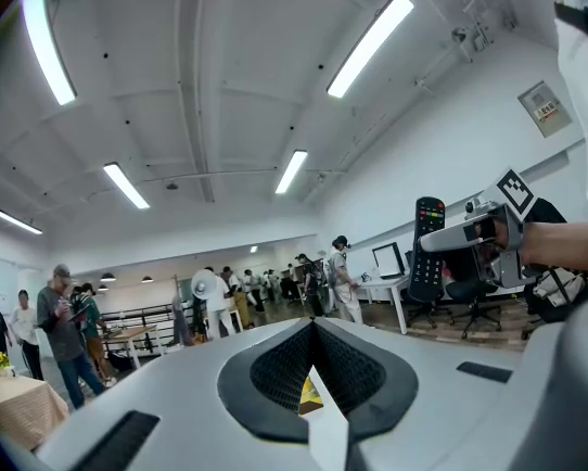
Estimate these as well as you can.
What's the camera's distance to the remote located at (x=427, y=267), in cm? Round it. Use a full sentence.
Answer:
The estimated depth of the remote located at (x=427, y=267) from the camera is 18 cm.
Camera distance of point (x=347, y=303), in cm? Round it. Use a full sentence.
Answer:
The distance between the lens and point (x=347, y=303) is 242 cm.
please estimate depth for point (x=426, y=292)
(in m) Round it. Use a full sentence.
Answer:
Point (x=426, y=292) appears at a camera distance of 0.17 m.
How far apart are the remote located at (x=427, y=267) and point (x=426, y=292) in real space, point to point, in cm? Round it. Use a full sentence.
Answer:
The estimated distance from point (x=426, y=292) to the remote located at (x=427, y=267) is 3 cm.
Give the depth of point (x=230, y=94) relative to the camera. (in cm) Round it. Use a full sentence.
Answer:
The distance between the lens and point (x=230, y=94) is 175 cm.
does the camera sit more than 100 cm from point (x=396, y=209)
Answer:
yes
